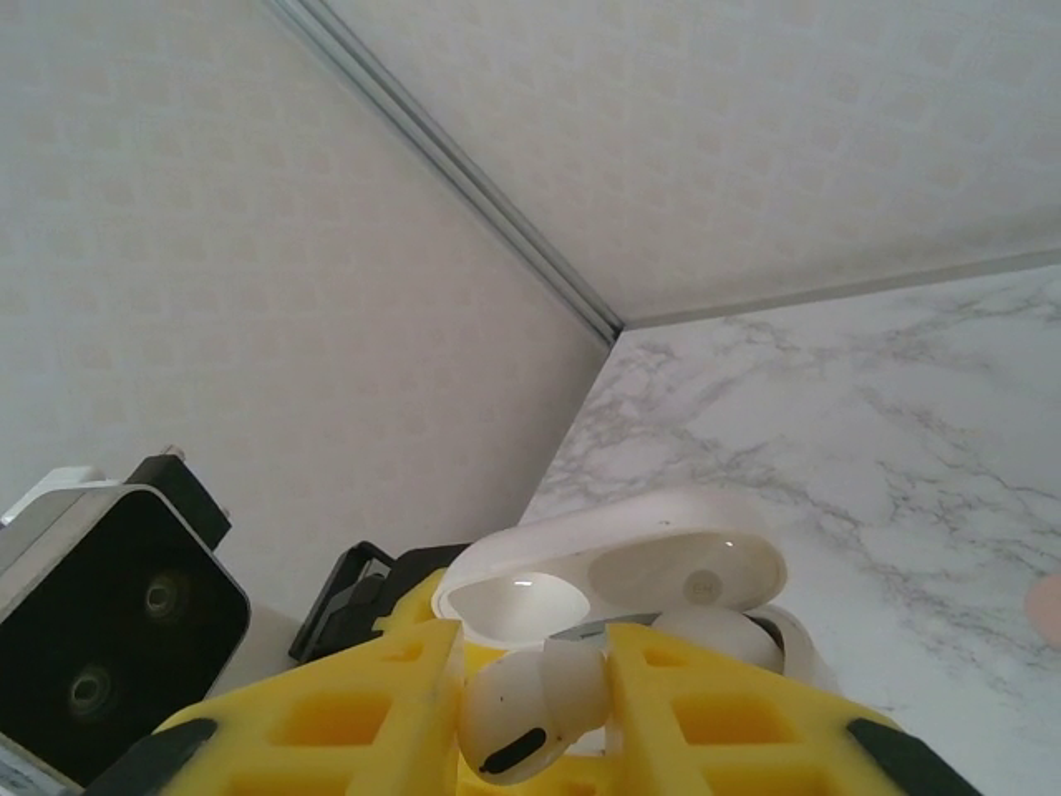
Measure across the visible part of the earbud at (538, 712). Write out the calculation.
Physical size ≈ 1.4 cm
Edges: (503, 656), (563, 752)
Size in the image = √((563 - 503)² + (752 - 656)²) = 113 px
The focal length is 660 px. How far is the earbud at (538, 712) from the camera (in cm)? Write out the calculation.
Distance = focal length × physical size / size in the image = 660 × 1.4 / 113 = 8.2 cm
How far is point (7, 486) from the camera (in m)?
0.535
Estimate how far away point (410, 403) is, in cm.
77.3
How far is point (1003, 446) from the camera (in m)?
0.438
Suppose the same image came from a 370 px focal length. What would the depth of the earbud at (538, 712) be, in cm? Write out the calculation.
Distance = focal length × physical size / size in the image = 370 × 1.4 / 113 = 4.6 cm
